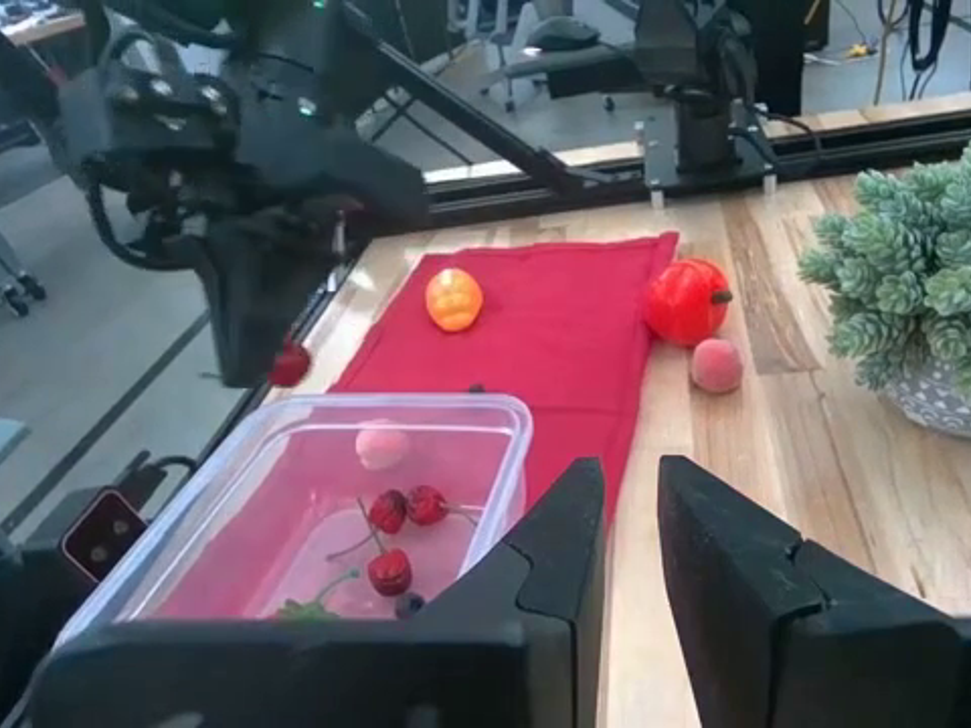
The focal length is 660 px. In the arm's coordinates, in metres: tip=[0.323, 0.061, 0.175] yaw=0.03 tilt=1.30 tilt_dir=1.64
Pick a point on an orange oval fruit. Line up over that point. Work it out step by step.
Orange oval fruit: at (454, 300)
Where the gripper would land: below the image
Error right in the image ≈ -0.124 m
Error up in the image ≈ 0.370 m
Image right, in the arm's axes = (cos(yaw), sin(yaw)) = (cos(0.03), sin(0.03)) = (1.000, 0.030)
Image up, in the arm's axes = (-sin(yaw), cos(yaw)) = (-0.030, 1.000)
Move = error right × image right + error up × image up = -0.124 × (1.000, 0.030) + 0.370 × (-0.030, 1.000) = (-0.135, 0.366) m
Target = tip + move = (0.323, 0.061) + (-0.135, 0.366) = (0.188, 0.427) m
Length of the move = √((-0.135)² + 0.366²) = 0.390 m
Lined up before the move (within 0.02 m)? 0.390 ≥ 0.02, so no
